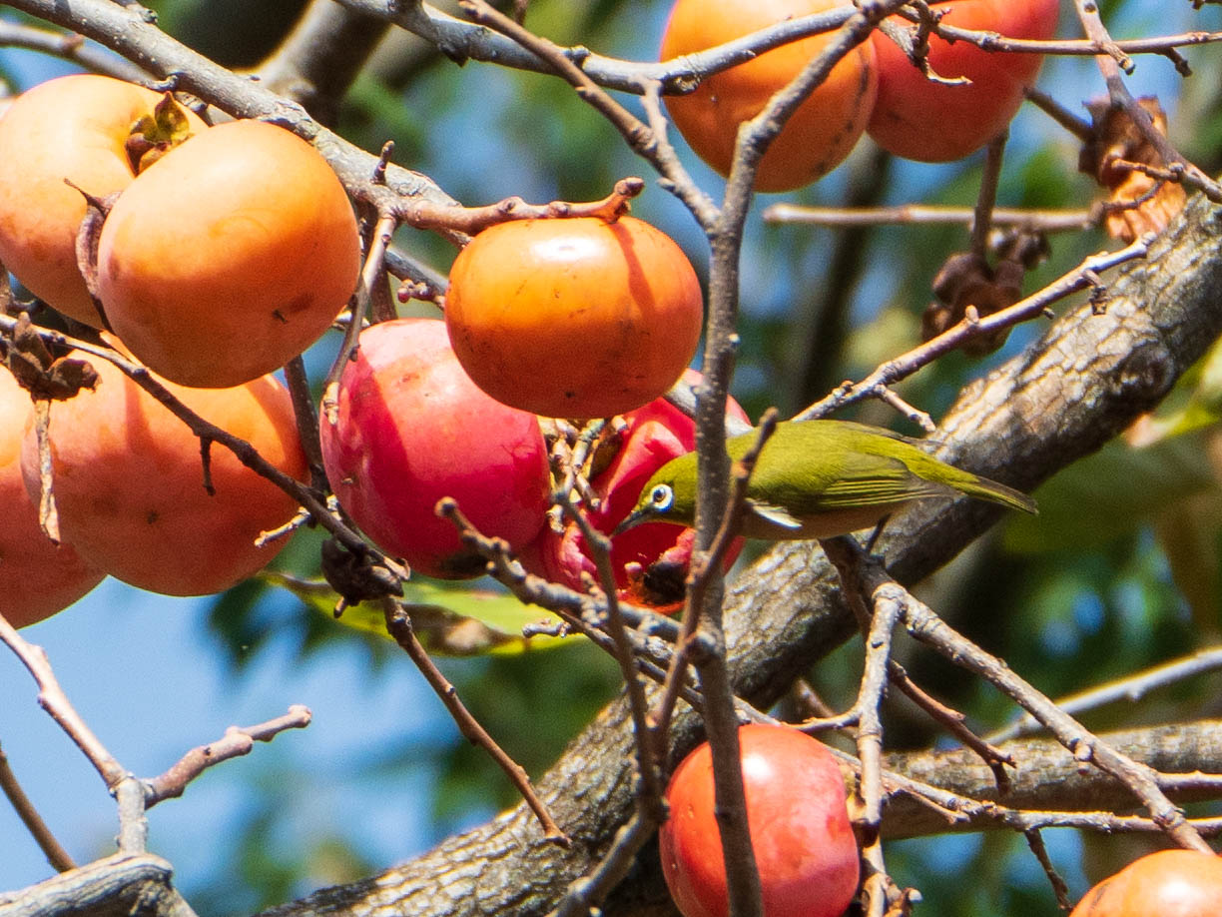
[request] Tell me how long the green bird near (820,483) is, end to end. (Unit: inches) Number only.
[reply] 4.3
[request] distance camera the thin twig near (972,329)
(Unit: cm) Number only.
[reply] 51.4
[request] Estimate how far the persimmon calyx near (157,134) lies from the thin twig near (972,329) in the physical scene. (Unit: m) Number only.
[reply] 0.197
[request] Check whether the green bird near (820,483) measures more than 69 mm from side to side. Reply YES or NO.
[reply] NO.
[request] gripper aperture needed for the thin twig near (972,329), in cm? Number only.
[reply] 0.4
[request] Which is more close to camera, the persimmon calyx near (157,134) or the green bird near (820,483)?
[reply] persimmon calyx
